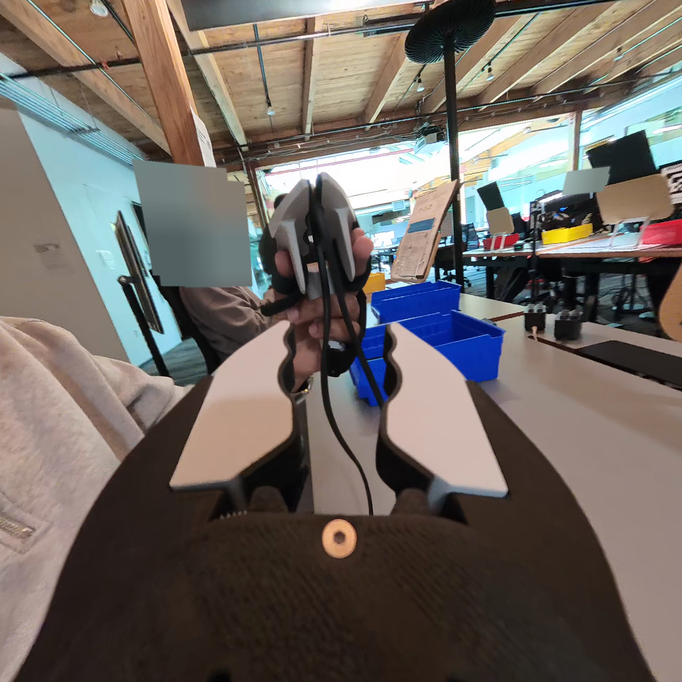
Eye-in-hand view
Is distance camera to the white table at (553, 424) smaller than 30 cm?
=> no
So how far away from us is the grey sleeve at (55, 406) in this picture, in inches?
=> That's 10.6 in.
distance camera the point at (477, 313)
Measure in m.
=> Somewhere near 0.995 m.
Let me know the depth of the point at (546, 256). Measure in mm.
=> Maybe 2050 mm.
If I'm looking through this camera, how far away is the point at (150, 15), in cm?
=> Depth: 145.1 cm.
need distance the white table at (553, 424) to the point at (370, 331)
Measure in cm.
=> ~40.7 cm
